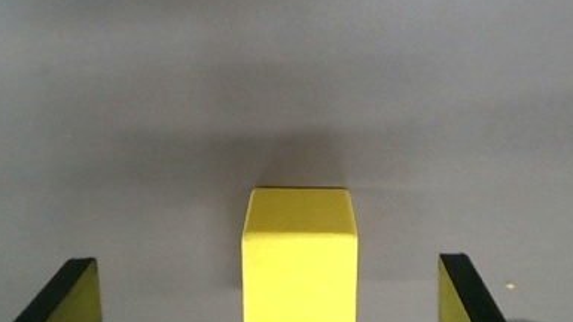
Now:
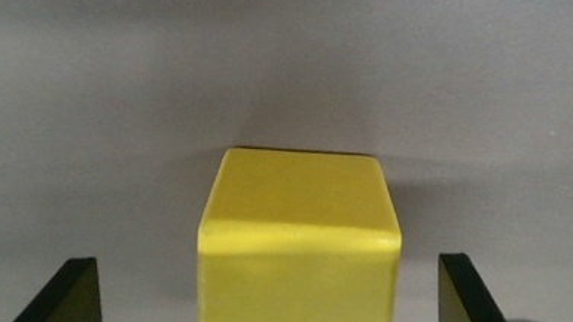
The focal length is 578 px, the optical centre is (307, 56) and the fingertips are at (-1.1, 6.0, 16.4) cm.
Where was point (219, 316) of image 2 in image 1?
[256, 291]
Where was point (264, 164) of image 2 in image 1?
[277, 197]
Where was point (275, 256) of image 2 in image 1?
[287, 252]
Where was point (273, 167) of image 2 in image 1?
[282, 198]
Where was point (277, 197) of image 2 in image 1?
[286, 217]
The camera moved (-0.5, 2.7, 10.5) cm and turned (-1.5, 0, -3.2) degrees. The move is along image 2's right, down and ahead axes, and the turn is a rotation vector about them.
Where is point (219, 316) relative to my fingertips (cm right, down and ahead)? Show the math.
Match in image 1: (256, 291)
Lens distortion: small
Corrected for the turn = (256, 291) rotated by (1.5, 0, 3.2) degrees = (244, 270)
Shift in y = 270 - 316 = -46 px
Pixels from centre = 270 - 56 = 214 px
Depth = (focal length · move down - pixels from centre · move ahead) / shift = (578 · 2.7 - 214 · 10.5) / (-46) = (1560.6 - 2247) / (-46) = -686.4 / (-46) = 14.9 cm
Right of the camera = (x - centre x) · depth / focal length = (219 - 307) · 14.9 / 578 = -2.3 cm
Down from the camera = (y - centre y) · depth / focal length = (316 - 56) · 14.9 / 578 = 6.7 cm
Offset = (right, down, depth) - fingertips = (-2.3, 6.7, 14.9) - (-1.1, 6.0, 16.4) = (-1.2, 0.7, -1.5) cm
Is that point where the fingertips would close? yes
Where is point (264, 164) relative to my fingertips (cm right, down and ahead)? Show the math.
Match in image 1: (277, 197)
Lens distortion: small
Corrected for the turn = (277, 197) rotated by (1.5, 0, 3.2) degrees = (270, 179)
Shift in y = 179 - 164 = 15 px
Pixels from centre = 179 - 56 = 123 px
Depth = (focal length · move down - pixels from centre · move ahead) / shift = (578 · 2.7 - 123 · 10.5) / 15 = (1560.6 - 1291.5) / 15 = 269.1 / 15 = 17.9 cm
Right of the camera = (x - centre x) · depth / focal length = (264 - 307) · 17.9 / 578 = -1.3 cm
Down from the camera = (y - centre y) · depth / focal length = (164 - 56) · 17.9 / 578 = 3.3 cm
Offset = (right, down, depth) - fingertips = (-1.3, 3.3, 17.9) - (-1.1, 6.0, 16.4) = (-0.2, -2.7, 1.5) cm
Is that point where the fingertips would close? no
